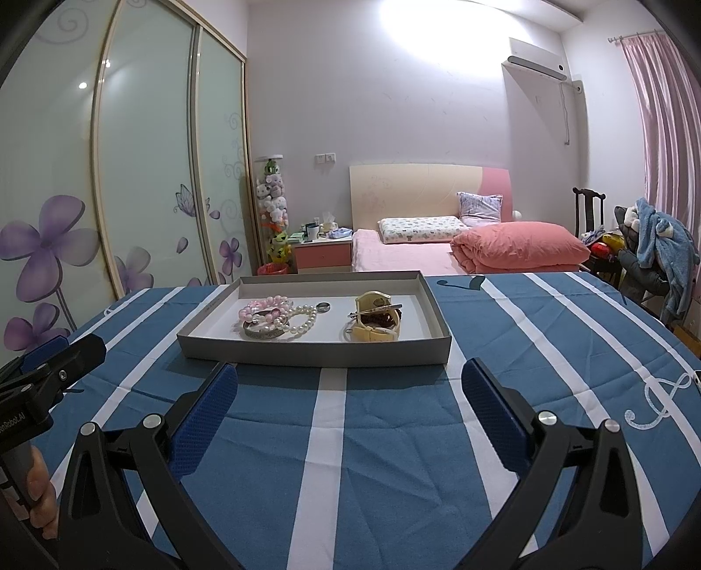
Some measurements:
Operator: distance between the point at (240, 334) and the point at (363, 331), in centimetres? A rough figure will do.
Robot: 17 cm.
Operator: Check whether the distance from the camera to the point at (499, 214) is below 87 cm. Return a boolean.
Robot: False
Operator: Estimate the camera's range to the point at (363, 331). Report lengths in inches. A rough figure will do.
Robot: 12 in.
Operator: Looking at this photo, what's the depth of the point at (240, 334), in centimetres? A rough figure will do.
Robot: 35 cm.
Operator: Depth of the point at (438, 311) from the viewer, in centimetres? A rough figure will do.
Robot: 32 cm.
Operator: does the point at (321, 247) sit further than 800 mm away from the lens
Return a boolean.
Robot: True
